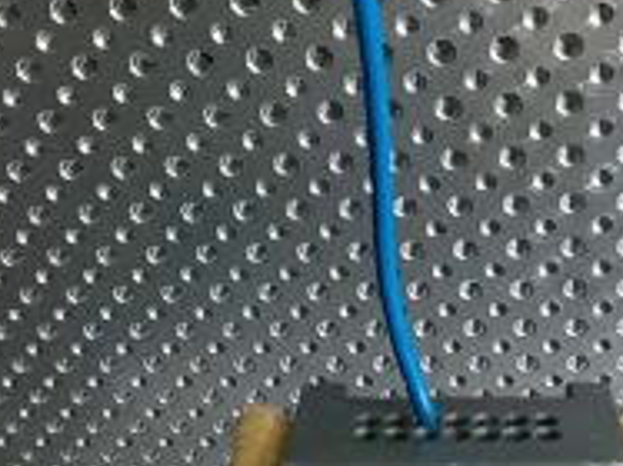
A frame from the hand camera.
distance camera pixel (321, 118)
about 13.6 inches

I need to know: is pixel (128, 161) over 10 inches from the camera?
yes

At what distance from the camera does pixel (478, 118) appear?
about 13.0 inches

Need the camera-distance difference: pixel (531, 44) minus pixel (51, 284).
about -4.2 inches

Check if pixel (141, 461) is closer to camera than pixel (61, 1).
no

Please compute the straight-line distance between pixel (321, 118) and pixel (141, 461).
about 7.8 inches

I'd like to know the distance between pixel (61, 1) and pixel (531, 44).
about 6.0 inches

